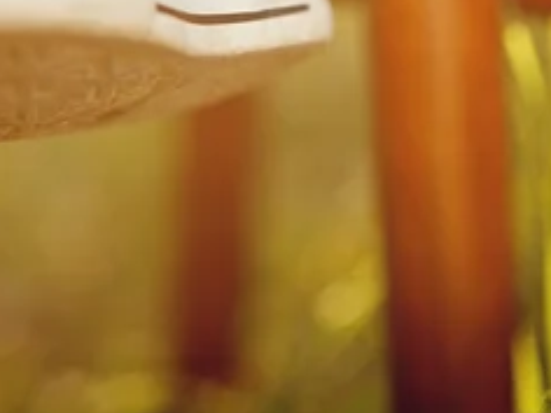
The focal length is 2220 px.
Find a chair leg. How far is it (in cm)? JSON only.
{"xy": [213, 241], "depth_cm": 83.7}
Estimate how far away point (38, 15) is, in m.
0.503
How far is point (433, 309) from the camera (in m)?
0.533
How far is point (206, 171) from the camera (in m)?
0.837
